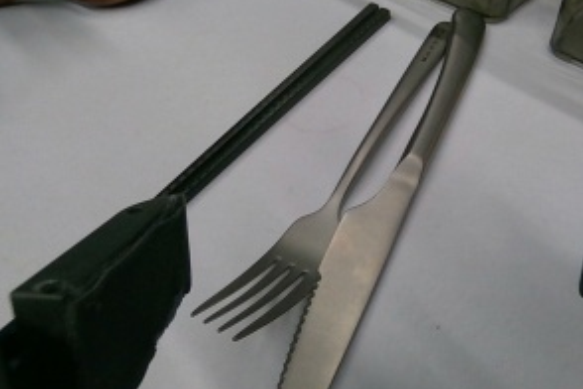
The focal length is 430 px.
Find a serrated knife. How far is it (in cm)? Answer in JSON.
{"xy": [371, 223], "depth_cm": 16.2}
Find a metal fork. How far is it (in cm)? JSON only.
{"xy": [284, 272], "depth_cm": 15.4}
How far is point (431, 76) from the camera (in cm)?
20.7
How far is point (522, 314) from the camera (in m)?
0.136
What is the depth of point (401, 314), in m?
0.141
